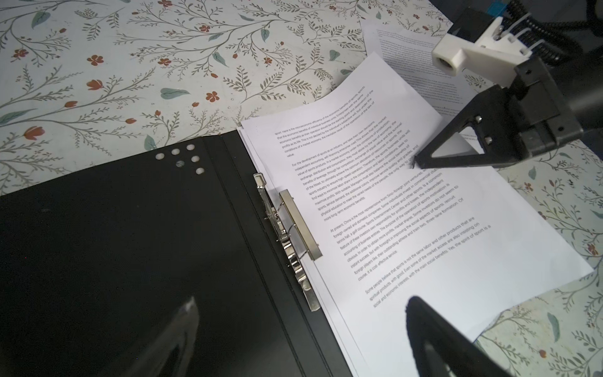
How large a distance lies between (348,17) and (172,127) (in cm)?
39.9

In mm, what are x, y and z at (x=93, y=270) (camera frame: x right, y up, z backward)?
(-167, -61, -168)

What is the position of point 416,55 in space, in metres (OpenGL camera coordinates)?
(0.227, 0.245, -0.417)

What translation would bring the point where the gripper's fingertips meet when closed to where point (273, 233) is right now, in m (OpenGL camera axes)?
(-0.028, 0.009, -0.117)

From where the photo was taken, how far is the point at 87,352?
0.488 feet

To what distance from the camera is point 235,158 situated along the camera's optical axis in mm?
238

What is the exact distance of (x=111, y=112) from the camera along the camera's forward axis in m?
0.234

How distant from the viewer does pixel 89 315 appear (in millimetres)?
157

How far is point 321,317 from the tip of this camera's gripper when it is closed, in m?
0.111

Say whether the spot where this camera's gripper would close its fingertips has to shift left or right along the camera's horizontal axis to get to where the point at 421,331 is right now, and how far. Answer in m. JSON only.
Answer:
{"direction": "right", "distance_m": 0.048}

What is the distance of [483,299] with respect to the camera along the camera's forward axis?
0.695 ft

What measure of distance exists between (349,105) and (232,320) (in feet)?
0.903

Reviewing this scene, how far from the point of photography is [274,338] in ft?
0.571

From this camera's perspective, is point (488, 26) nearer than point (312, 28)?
Yes

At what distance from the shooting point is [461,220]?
23.1cm

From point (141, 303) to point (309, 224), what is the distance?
0.154 meters

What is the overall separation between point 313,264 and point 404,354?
0.109m

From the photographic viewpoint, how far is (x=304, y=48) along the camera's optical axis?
1.156 feet

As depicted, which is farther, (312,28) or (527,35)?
(312,28)

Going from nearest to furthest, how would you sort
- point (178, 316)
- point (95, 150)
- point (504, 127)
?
1. point (178, 316)
2. point (504, 127)
3. point (95, 150)

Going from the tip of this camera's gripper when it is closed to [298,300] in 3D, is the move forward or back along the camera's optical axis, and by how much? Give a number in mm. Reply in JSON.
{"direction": "forward", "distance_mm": 96}

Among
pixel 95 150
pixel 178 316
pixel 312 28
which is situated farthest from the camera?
pixel 312 28

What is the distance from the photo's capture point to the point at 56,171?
0.647 feet

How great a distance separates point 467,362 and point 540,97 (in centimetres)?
19.3

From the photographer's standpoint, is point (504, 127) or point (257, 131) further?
point (257, 131)

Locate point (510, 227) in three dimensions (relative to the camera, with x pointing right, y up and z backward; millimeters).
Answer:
(218, -38, -220)

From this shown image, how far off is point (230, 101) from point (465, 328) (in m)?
0.353
